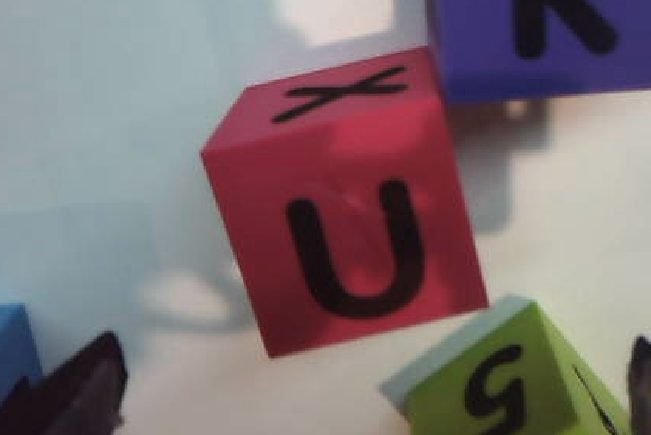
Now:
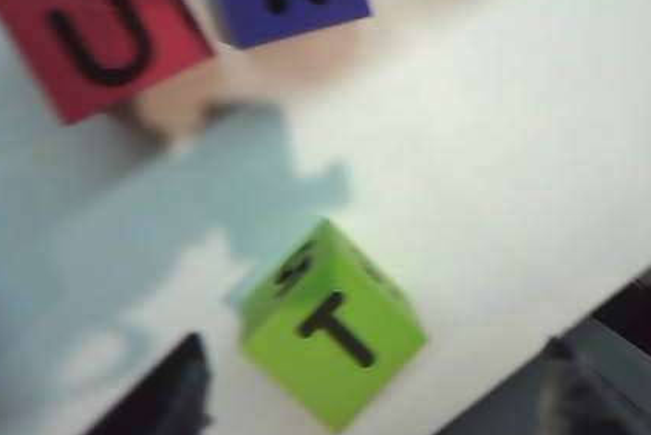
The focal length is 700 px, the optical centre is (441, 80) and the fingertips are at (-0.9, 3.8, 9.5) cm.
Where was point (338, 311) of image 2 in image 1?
out of view
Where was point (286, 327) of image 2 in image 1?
out of view
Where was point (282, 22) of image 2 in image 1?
[530, 74]
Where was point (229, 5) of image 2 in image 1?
[447, 32]
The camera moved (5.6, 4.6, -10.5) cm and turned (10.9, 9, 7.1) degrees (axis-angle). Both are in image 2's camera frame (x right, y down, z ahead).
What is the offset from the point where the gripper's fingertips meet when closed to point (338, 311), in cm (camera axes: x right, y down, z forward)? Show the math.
Match in image 1: out of view, so can't triangulate
Estimated depth ≈ 26.0 cm
Right of the camera = (x − centre x) × depth ÷ focal length = (338 − 441) × 26.0 ÷ 700 = -3.8 cm
Down from the camera = (y − centre y) × depth ÷ focal length = (311 − 80) × 26.0 ÷ 700 = 8.6 cm
Offset = (right, down, depth) − fingertips = (-3.8, 8.6, 26.0) − (-0.9, 3.8, 9.5) = (-2.9, 4.8, 16.5) cm
If I closed now, would that point be between the fingertips? no
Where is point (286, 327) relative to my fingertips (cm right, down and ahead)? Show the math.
Match in image 1: out of view, so can't triangulate
Estimated depth ≈ 25.6 cm
Right of the camera = (x − centre x) × depth ÷ focal length = (286 − 441) × 25.6 ÷ 700 = -5.7 cm
Down from the camera = (y − centre y) × depth ÷ focal length = (327 − 80) × 25.6 ÷ 700 = 9.0 cm
Offset = (right, down, depth) − fingertips = (-5.7, 9.0, 25.6) − (-0.9, 3.8, 9.5) = (-4.8, 5.2, 16.1) cm
If I closed now, would that point be between the fingertips? no
